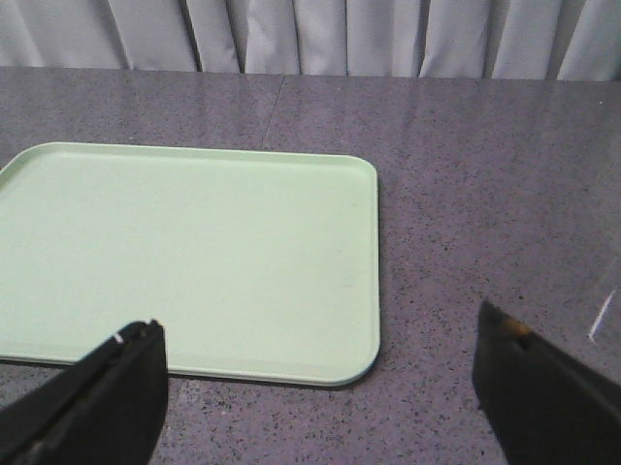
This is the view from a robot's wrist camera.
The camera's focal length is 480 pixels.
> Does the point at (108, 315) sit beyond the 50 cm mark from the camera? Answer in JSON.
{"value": false}
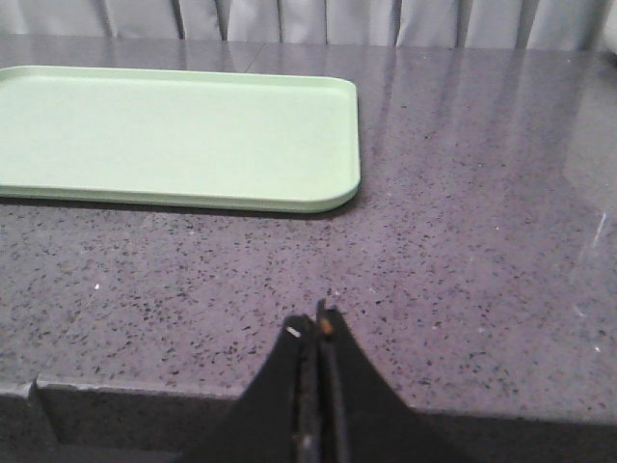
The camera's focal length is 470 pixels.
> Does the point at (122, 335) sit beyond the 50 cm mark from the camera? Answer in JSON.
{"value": false}
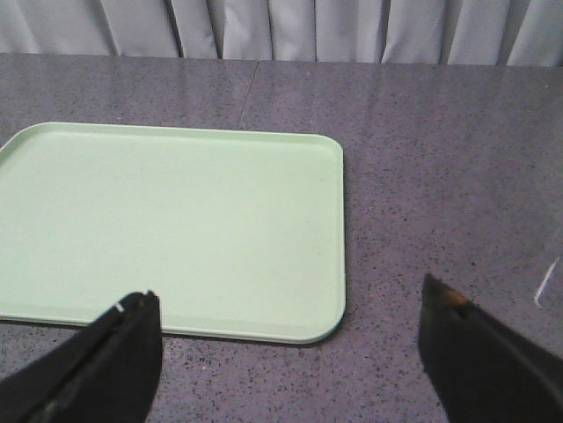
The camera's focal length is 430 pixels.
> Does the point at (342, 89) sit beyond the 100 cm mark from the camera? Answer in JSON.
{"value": false}
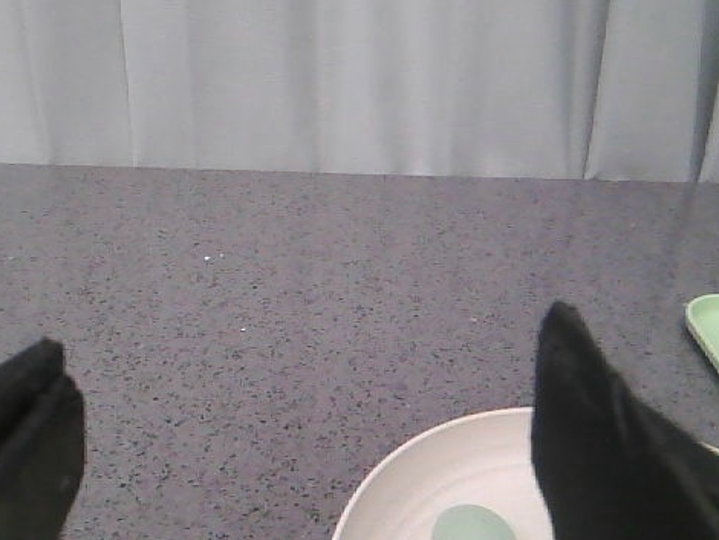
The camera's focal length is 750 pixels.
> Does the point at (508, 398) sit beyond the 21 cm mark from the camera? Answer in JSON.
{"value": true}
